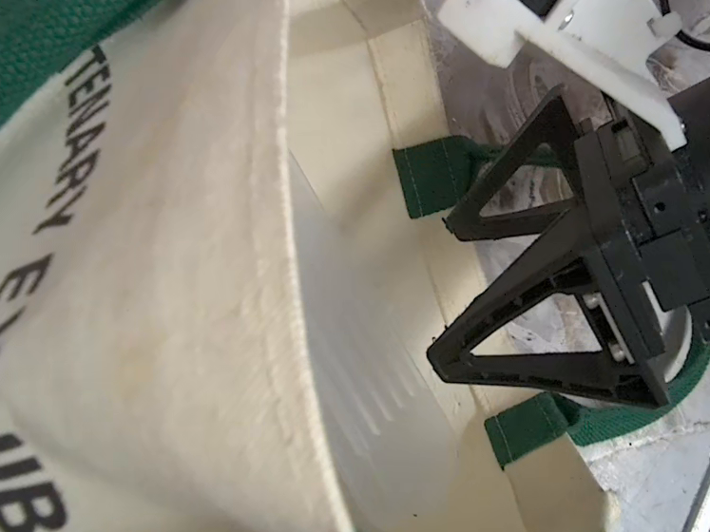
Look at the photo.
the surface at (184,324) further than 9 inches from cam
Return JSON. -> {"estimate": false}
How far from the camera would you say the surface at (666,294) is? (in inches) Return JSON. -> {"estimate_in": 7.8}
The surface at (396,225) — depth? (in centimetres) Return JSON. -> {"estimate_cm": 32.6}
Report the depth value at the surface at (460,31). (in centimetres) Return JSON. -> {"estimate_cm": 20.6}
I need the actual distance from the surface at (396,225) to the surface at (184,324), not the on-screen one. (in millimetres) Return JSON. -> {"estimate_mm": 232}
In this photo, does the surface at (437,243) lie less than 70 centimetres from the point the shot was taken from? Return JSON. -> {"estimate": true}
